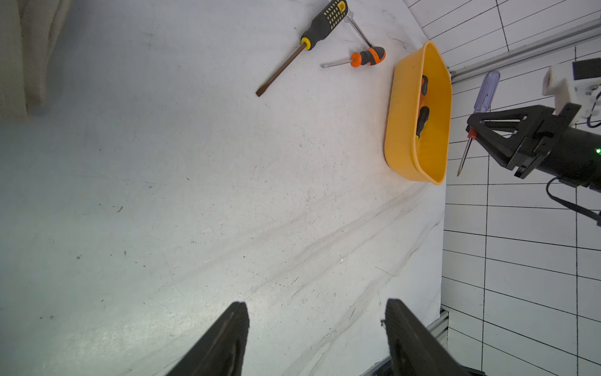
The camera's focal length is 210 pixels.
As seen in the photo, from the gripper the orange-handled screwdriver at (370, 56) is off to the right.
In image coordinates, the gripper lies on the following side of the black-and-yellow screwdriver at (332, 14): left.
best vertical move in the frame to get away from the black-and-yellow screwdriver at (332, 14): down
